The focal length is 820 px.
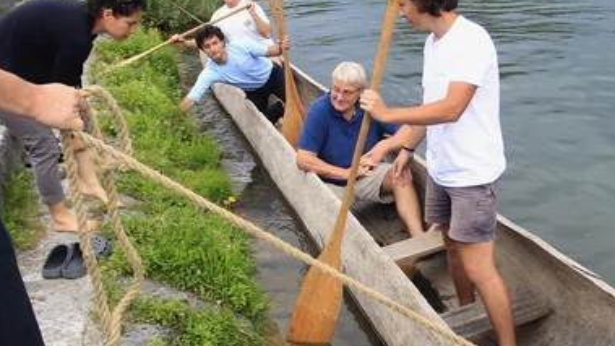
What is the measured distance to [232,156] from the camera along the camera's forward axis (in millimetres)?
8641

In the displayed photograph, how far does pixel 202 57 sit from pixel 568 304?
9563 millimetres

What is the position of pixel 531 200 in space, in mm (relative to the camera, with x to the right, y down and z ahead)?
(1924, 238, 6920)

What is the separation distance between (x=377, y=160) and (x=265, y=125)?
260 centimetres

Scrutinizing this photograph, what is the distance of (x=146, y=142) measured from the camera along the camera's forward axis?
7.42m

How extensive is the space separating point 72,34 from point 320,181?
2.17 metres

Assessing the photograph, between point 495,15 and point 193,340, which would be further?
point 495,15

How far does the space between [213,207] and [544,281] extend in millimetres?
2285

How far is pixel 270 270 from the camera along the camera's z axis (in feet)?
20.3

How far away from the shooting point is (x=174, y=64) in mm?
11724

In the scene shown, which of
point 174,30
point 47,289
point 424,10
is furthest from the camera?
point 174,30

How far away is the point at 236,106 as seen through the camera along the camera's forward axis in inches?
350

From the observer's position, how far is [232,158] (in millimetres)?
8601

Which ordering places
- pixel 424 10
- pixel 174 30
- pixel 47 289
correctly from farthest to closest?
1. pixel 174 30
2. pixel 47 289
3. pixel 424 10

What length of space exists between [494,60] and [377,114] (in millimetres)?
620

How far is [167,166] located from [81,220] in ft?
13.2

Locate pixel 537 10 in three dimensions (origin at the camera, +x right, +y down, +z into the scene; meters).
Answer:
(3.95, -2.79, 13.77)

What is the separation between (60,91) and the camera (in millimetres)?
2445

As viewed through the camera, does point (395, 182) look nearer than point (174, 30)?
Yes

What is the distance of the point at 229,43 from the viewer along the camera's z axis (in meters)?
8.82

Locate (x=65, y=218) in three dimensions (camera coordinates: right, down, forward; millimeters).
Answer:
(-1420, 269, 5136)

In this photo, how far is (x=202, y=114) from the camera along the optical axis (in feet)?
33.1

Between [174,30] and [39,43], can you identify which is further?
[174,30]
